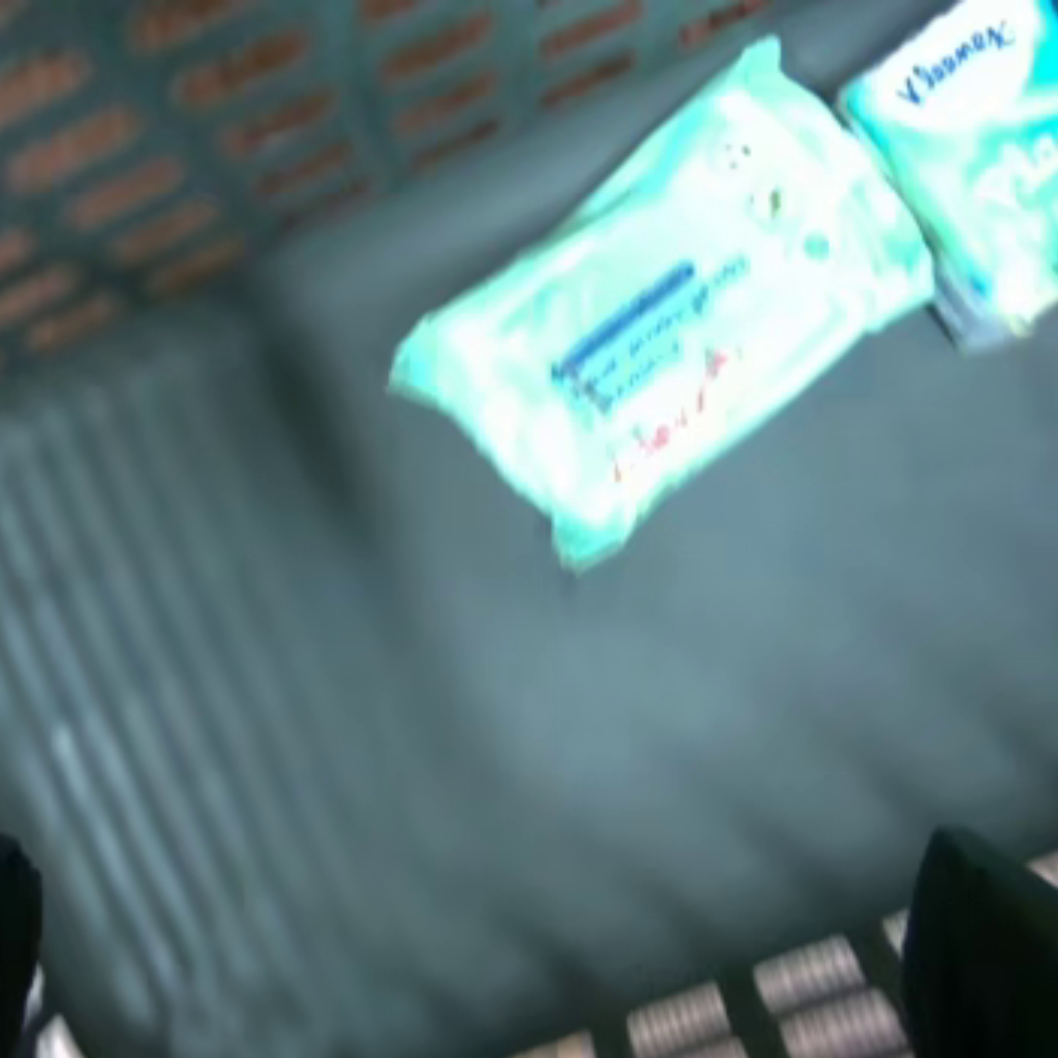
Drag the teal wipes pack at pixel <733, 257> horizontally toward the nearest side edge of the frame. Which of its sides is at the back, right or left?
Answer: left
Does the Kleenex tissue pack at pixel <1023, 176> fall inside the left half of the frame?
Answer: no
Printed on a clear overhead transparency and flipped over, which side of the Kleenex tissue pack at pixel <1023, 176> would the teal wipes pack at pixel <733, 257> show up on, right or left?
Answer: right
